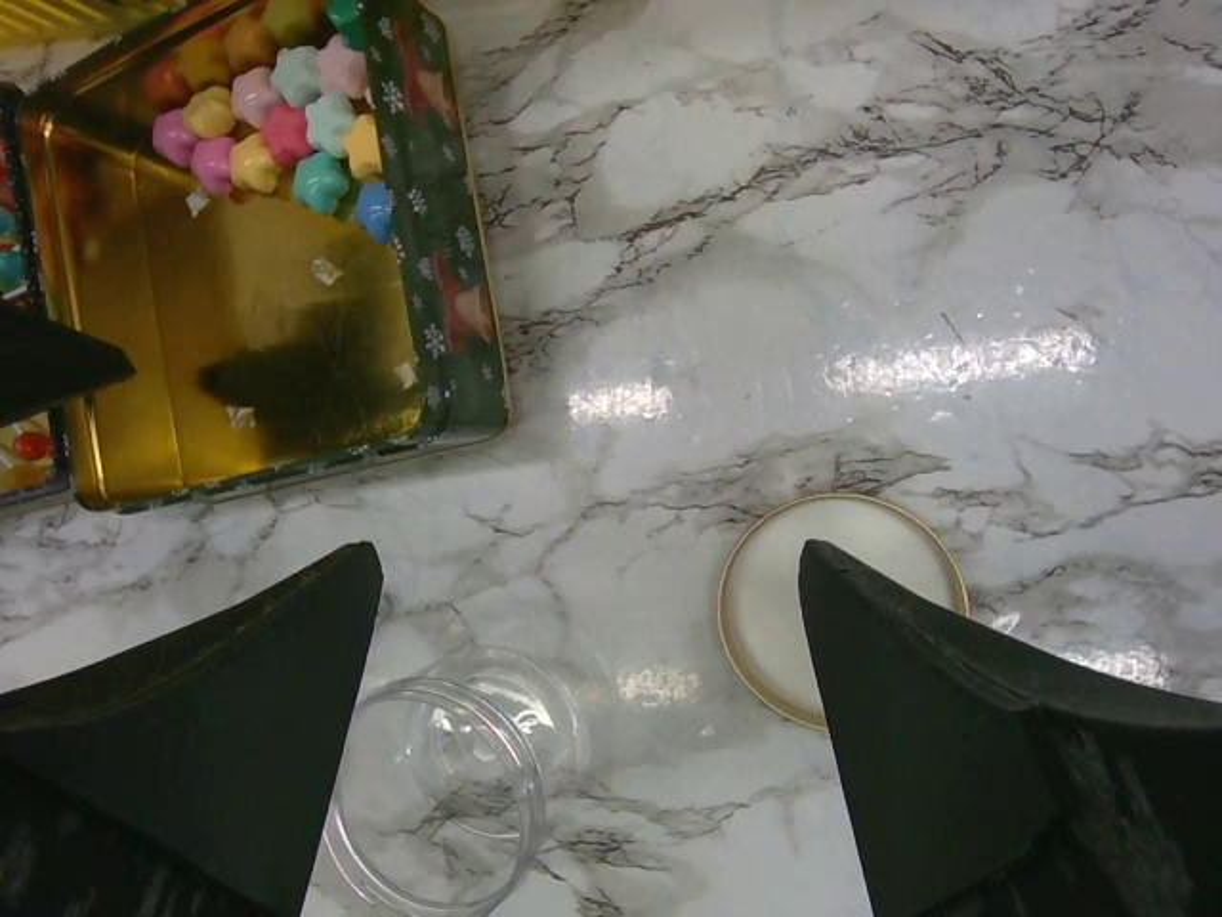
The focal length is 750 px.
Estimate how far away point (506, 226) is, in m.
0.304
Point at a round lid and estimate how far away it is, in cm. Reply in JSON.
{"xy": [888, 539], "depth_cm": 26.8}
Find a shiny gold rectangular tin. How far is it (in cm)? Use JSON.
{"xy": [176, 285], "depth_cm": 33.4}
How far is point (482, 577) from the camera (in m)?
0.308
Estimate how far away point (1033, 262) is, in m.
0.258
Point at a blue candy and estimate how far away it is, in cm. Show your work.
Location: (375, 230)
Endpoints: (373, 184), (373, 235)
Size in pixels = 235 − 184 = 51 px
Physical size ≈ 1.9 cm
Depth = focal length × physical size ÷ size in pixels = 750 × 1.9 ÷ 51 = 27.9 cm
